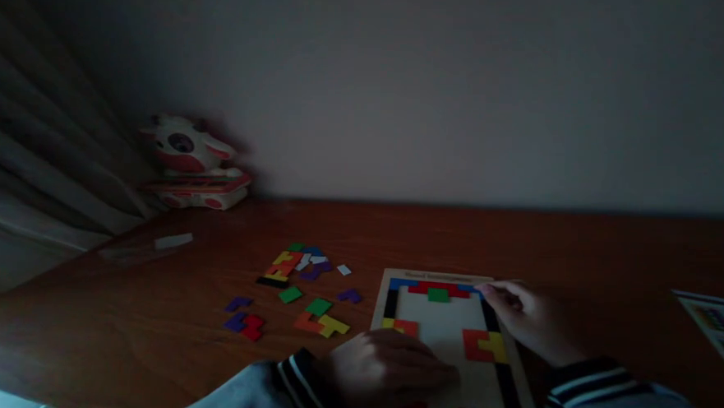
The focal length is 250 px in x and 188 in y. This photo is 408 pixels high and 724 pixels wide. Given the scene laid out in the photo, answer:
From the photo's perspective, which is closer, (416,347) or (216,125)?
(416,347)

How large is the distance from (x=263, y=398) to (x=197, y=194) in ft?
2.12

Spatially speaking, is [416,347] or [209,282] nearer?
[416,347]

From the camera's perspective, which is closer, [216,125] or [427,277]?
[427,277]

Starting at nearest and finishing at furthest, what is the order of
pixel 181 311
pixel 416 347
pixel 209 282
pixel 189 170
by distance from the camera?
1. pixel 416 347
2. pixel 181 311
3. pixel 209 282
4. pixel 189 170

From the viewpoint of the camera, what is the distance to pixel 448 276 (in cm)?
40.5

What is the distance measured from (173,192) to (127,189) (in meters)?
0.09

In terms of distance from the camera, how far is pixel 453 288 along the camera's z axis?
38.0 cm

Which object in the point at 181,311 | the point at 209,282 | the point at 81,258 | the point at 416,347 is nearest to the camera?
the point at 416,347

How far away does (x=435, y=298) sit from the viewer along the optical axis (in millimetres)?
367

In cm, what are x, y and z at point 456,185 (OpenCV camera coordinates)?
(27.9, -6.9, 75.4)

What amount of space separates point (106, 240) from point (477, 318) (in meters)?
0.81

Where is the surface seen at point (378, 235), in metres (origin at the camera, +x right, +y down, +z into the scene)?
(0.035, 0.088, 0.527)

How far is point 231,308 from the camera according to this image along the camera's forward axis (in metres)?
0.38

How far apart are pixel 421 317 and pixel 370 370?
13.9cm

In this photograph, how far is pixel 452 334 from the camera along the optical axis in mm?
307

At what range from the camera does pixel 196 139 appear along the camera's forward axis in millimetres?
649

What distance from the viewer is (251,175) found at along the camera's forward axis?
73.6cm

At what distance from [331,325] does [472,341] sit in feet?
0.60

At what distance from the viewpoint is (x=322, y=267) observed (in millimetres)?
459

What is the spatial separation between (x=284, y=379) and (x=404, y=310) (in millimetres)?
184

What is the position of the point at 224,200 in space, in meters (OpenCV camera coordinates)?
(-0.364, -0.010, 0.680)

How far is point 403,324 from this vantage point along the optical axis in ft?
1.07
